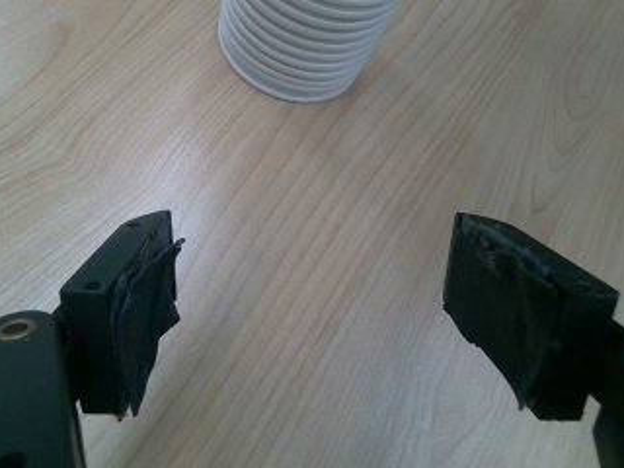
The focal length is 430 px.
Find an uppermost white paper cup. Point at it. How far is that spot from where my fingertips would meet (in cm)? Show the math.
Where the fingertips would meet: at (306, 241), depth ≈ 11.2 cm
Uppermost white paper cup: at (299, 43), depth ≈ 16.6 cm
Ahead = object depth − fingertip depth = 16.6 − 11.2 = 5.4 cm
Right of the fingertips ≈ 0.2 cm
Down from the fingertips ≈ -7.7 cm
Straight-line distance = √(ahead² + right² + down²) = √(5.4² + 0.2² + (-7.7)²) = 9.4 cm
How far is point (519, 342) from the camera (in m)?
0.07
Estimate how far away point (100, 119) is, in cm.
17.0
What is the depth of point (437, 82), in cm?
22.2
